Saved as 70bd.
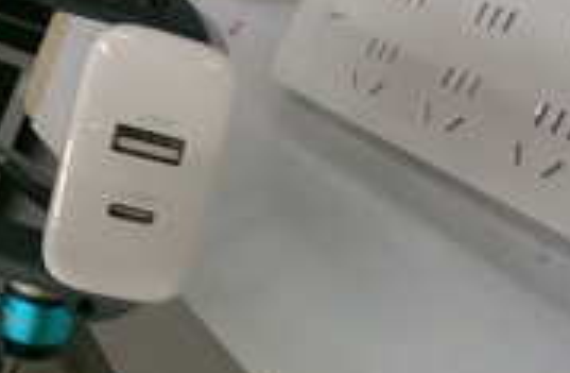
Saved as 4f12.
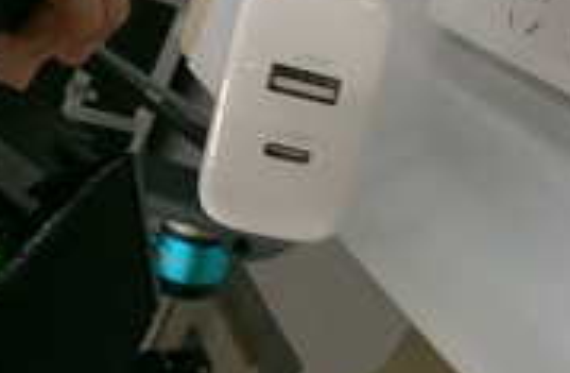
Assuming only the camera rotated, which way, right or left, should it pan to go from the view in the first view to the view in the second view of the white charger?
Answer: Left.
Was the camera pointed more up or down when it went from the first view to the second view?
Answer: Down.
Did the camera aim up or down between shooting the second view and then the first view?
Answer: Up.
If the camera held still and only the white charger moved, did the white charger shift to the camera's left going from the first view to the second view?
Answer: No.
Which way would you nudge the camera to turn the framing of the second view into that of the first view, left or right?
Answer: Right.
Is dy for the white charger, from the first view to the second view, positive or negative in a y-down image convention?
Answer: Negative.
